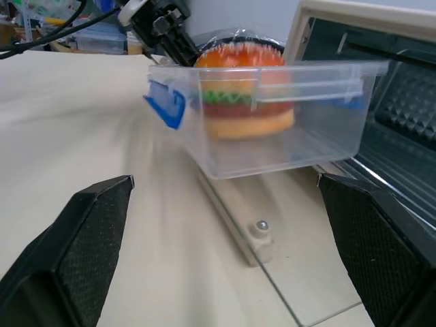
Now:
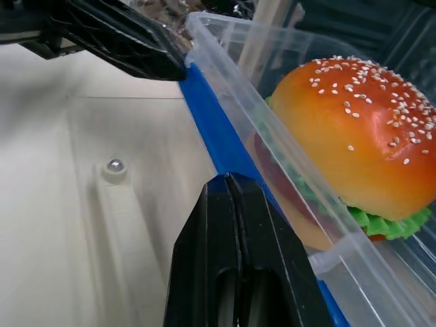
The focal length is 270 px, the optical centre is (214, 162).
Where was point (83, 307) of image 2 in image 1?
[202, 218]
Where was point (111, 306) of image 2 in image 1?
[216, 218]
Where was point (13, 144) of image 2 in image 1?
[137, 148]
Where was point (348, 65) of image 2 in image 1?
moved
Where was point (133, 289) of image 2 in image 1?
[227, 212]
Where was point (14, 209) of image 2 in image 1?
[150, 178]
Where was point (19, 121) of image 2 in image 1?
[135, 137]
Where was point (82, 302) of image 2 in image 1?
[201, 216]
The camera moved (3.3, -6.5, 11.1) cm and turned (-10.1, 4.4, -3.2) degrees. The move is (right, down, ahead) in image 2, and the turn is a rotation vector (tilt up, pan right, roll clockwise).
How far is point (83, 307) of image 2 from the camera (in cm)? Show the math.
In image 1: (202, 218)
Lens distortion: small
Corrected for the turn = (202, 218) rotated by (10.1, -4.4, 3.2) degrees = (180, 169)
Disparity in y = 169 − 307 = -138 px
Pixels from centre = 169 − 162 = 7 px
Depth = (focal length × move down − pixels from centre × move ahead) / disparity = (270 × (-6.5) − 7 × 11.1) / (-138) = (-1755 − 77.7) / (-138) = -1832.7 / (-138) = 13.3 cm
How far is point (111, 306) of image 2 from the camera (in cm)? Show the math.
In image 1: (216, 218)
Lens distortion: small
Corrected for the turn = (216, 218) rotated by (10.1, -4.4, 3.2) degrees = (194, 169)
Disparity in y = 169 − 306 = -137 px
Pixels from centre = 169 − 162 = 7 px
Depth = (focal length × move down − pixels from centre × move ahead) / disparity = (270 × (-6.5) − 7 × 11.1) / (-137) = (-1755 − 77.7) / (-137) = -1832.7 / (-137) = 13.4 cm
